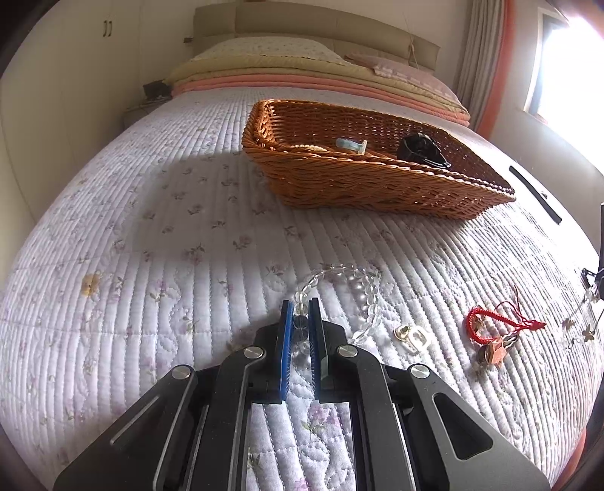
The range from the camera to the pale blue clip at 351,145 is 10 inches.
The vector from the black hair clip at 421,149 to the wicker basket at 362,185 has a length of 5 inches.
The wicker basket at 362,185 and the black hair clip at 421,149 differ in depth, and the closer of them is the wicker basket.
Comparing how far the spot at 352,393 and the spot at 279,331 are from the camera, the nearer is the spot at 352,393.
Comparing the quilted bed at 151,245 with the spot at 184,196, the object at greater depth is the spot at 184,196.
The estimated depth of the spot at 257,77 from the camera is 32 inches.
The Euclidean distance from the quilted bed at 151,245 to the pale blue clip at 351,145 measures 9 inches.
